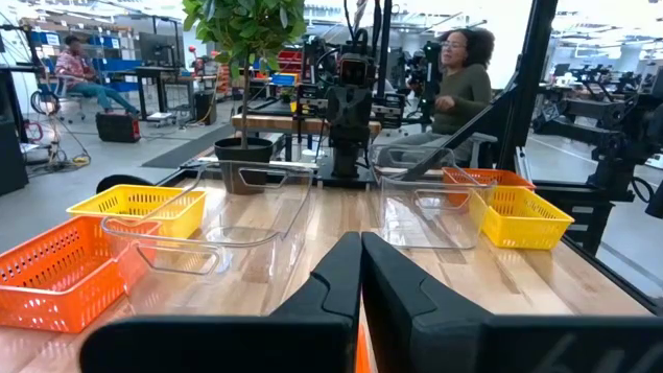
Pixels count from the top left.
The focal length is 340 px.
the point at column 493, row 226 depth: 535 millimeters
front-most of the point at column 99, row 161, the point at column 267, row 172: The point at column 267, row 172
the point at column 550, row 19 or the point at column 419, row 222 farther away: The point at column 550, row 19
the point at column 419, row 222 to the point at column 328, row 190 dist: 277 millimeters
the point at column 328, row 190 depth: 749 millimeters
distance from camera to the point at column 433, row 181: 768 millimeters
